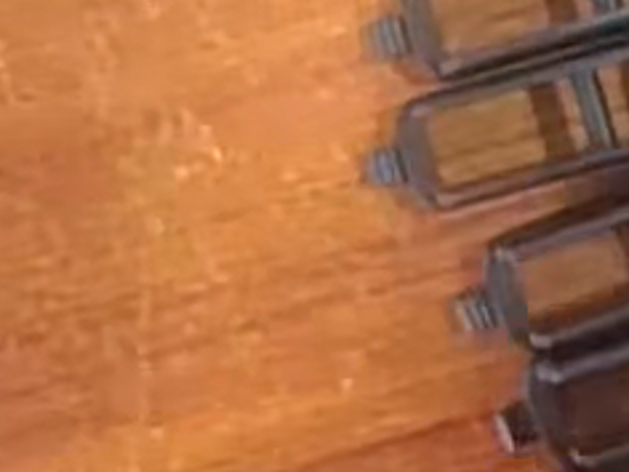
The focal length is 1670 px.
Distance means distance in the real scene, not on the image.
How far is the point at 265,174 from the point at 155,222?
0.061 ft

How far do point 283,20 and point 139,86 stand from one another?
2.5 cm

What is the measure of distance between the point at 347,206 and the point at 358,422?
0.03 metres

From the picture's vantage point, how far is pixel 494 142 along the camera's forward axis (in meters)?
0.25

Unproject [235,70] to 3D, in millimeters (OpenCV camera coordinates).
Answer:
(-12, -25, 256)

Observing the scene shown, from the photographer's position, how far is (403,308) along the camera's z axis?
25.4cm

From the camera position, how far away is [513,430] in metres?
0.25

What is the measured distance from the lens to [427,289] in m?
0.25

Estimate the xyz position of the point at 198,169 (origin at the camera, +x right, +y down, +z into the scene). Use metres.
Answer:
(-0.018, -0.010, 0.258)

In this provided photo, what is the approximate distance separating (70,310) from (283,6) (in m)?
0.06

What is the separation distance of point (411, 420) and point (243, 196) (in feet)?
0.14

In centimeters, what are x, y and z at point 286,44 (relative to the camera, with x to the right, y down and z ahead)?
(-0.4, -2.9, 25.4)

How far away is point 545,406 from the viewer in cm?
24.4

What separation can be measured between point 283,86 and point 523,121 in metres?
0.04

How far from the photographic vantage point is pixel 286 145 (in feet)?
0.84

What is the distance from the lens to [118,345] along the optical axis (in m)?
0.26

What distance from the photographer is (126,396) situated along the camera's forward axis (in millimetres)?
263

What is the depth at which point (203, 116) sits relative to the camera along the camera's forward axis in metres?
0.26
